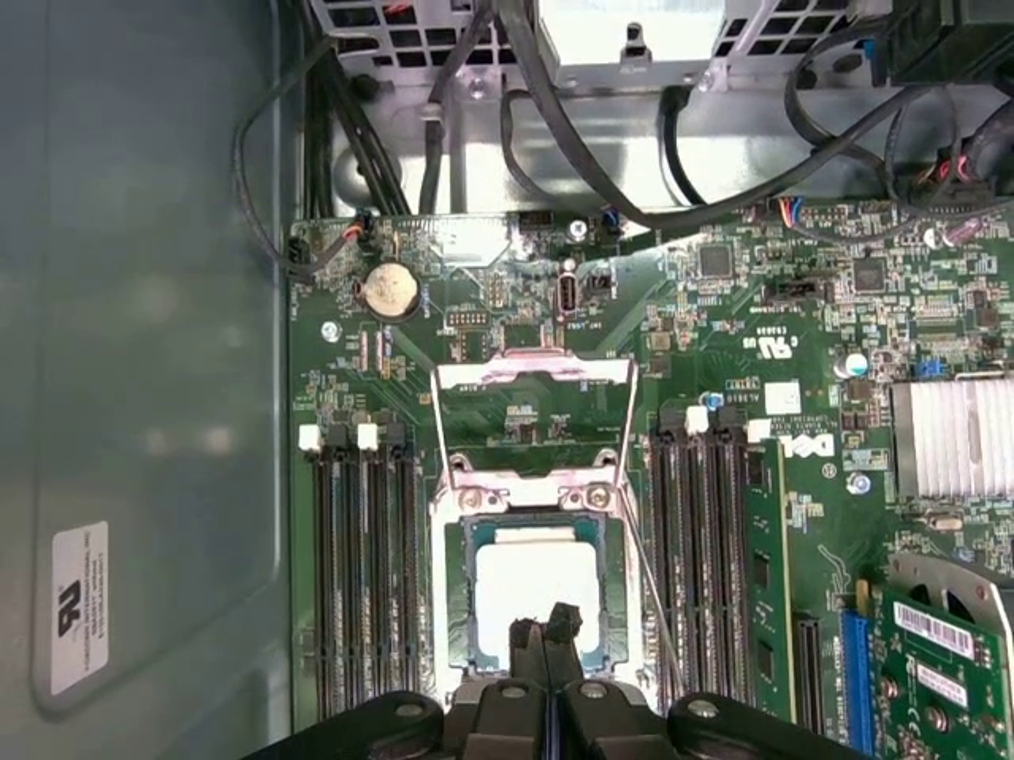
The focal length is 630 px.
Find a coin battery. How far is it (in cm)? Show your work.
Pixel: (388, 288)
Endpoints: (370, 270), (411, 311)
Apparent span = sqrt((411 - 370)**2 + (311 - 270)**2) = 58 px
Physical span ~ 2.2 cm
Distance from the camera = focal length * physical span / apparent span = 630 * 2.2 / 58 = 23.9 cm
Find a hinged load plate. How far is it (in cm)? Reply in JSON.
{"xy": [531, 369], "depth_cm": 23.4}
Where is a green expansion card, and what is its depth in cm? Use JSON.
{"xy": [951, 635], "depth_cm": 17.8}
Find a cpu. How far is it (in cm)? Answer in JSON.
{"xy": [539, 578], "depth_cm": 22.5}
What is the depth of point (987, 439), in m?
0.23
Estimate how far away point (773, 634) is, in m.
0.21
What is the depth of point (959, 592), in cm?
17.8
